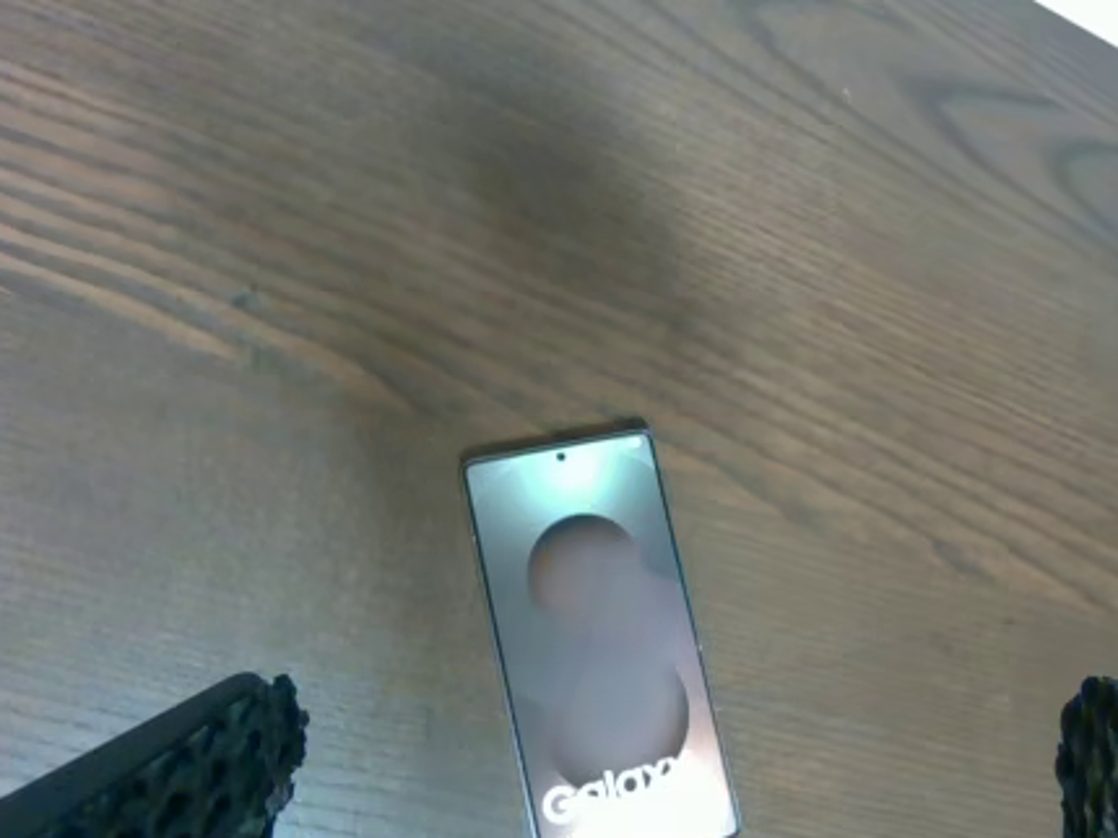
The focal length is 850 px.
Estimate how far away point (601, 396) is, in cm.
35.0
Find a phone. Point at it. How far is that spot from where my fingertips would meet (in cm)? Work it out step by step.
Where the fingertips would meet: at (674, 726), depth ~ 9.5 cm
Phone: at (633, 805), depth ~ 31.3 cm
Forward = object depth - fingertip depth = 31.3 - 9.5 = 21.8 cm
Right of the fingertips ~ -1.8 cm
Down from the fingertips ~ 10.7 cm
Total distance = sqrt(forward**2 + right**2 + down**2) = sqrt(21.8**2 + (-1.8)**2 + 10.7**2) = 24.4 cm
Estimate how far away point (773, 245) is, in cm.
39.7
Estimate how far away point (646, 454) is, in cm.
34.0
